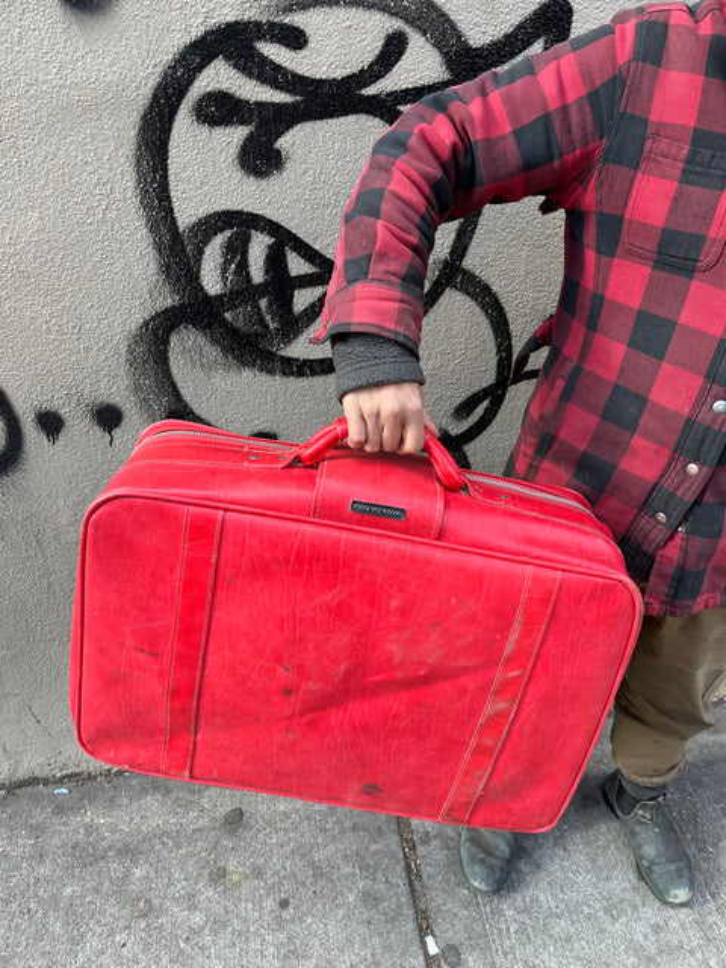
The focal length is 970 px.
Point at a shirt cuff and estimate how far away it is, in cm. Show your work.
Position in the image: (372, 362)
Opposite edges: (333, 359), (419, 366)
Apparent size = sqrt((419 - 333)**2 + (366 - 359)**2) = 86 px
Real size ~ 9.0 cm
Distance = focal length * real size / apparent size = 970 * 9.0 / 86 = 101.5 cm
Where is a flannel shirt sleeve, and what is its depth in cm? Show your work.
Position in the image: (469, 170)
Opposite edges: (315, 336), (632, 24)
Apparent size = sqrt((632 - 315)**2 + (336 - 24)**2) = 445 px
Real size ~ 47.7 cm
Distance = focal length * real size / apparent size = 970 * 47.7 / 445 = 104.0 cm
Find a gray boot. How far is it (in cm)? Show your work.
Position in the image: (654, 846)
Opposite edges: (613, 773), (687, 902)
Apparent size = sqrt((687 - 613)**2 + (902 - 773)**2) = 149 px
Real size ~ 23.2 cm
Distance = focal length * real size / apparent size = 970 * 23.2 / 149 = 151.0 cm
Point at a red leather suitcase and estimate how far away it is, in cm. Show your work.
Position in the image: (348, 625)
Opposite edges: (80, 584), (620, 670)
Apparent size = sqrt((620 - 80)**2 + (670 - 584)**2) = 547 px
Real size ~ 59.8 cm
Distance = focal length * real size / apparent size = 970 * 59.8 / 547 = 106.0 cm
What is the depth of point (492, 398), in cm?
157.0
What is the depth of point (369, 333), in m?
1.015
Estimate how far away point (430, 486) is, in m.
1.044
